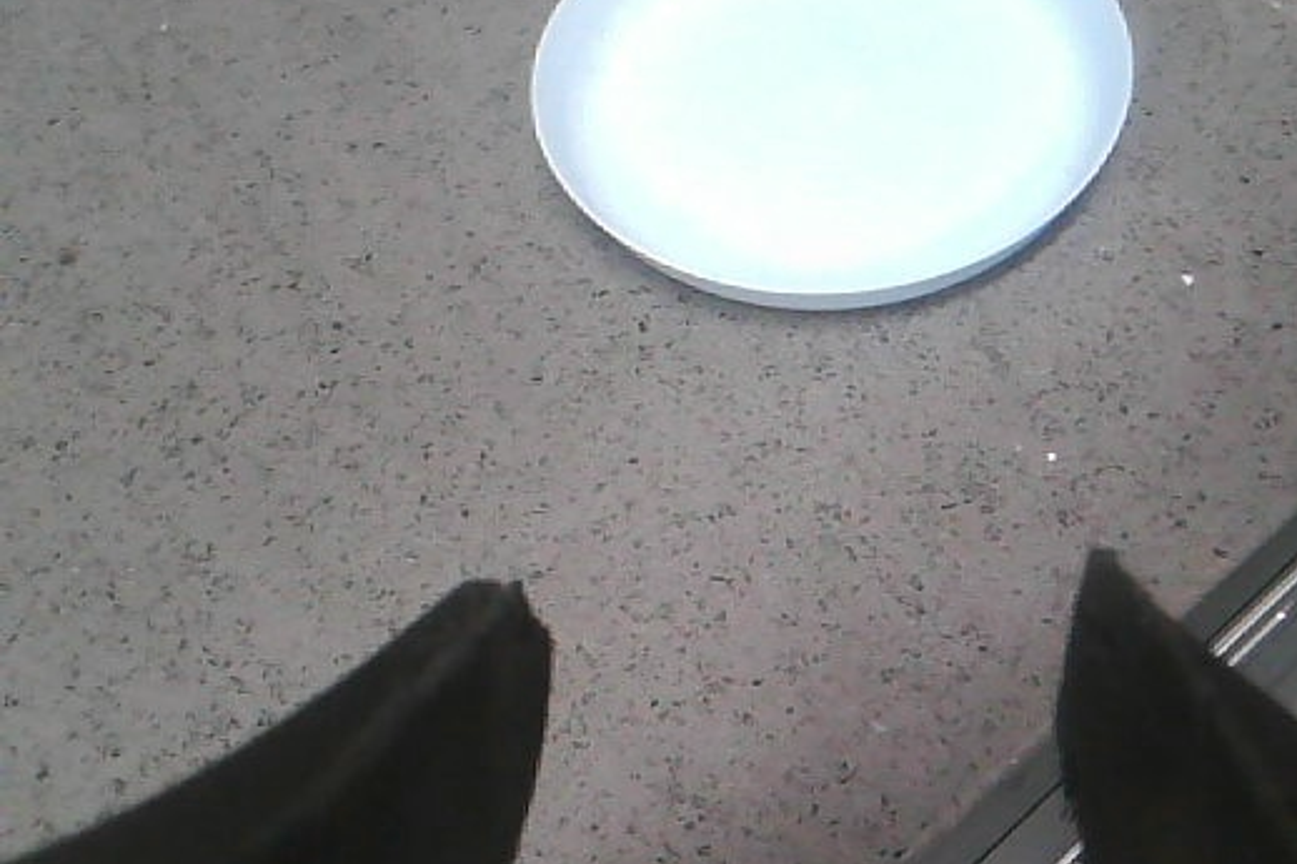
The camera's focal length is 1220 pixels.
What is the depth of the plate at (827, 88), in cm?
36.9
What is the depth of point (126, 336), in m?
0.36
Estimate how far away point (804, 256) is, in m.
0.36
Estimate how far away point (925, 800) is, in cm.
27.6
